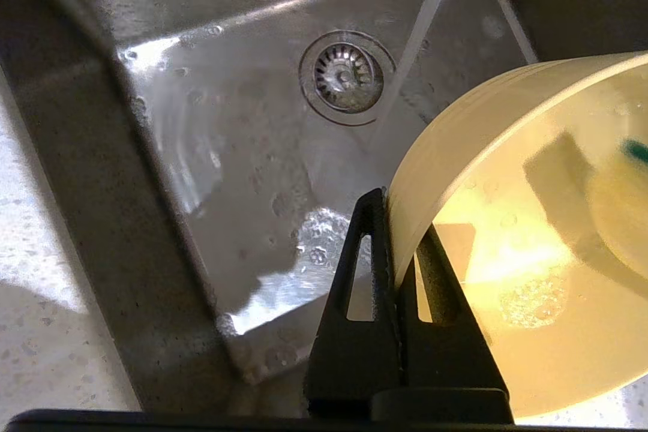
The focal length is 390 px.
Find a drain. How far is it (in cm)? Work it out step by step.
Pixel: (347, 63)
Edges: (302, 58), (381, 91)
Size in the image = sqrt((381 - 302)^2 + (91 - 58)^2) = 86 px
Actual size: about 10.0 cm
Depth = focal length * actual size / size in the image = 390 * 10.0 / 86 = 45.3 cm
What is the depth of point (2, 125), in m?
0.20
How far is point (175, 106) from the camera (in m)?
0.42
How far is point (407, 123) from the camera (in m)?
0.46
